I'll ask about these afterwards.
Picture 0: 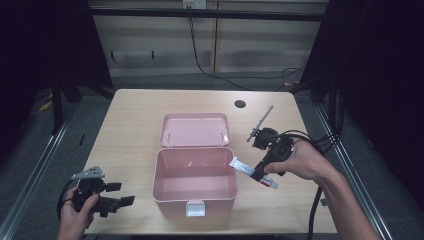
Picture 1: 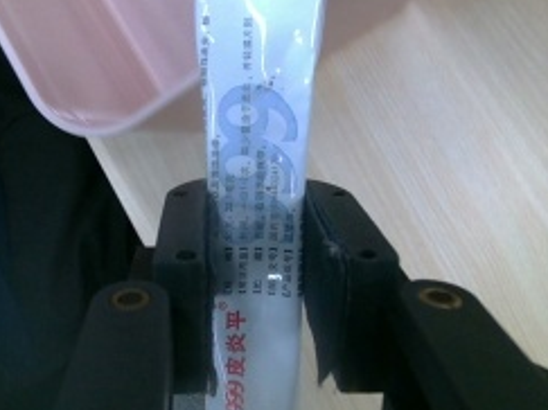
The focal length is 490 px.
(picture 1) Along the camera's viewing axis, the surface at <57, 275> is 335 mm out.
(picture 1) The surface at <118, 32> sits 252 mm from the camera.
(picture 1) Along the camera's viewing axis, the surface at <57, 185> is 339 mm out.
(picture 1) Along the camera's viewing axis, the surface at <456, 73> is 247 mm out.
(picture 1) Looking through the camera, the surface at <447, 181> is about 254 mm away.
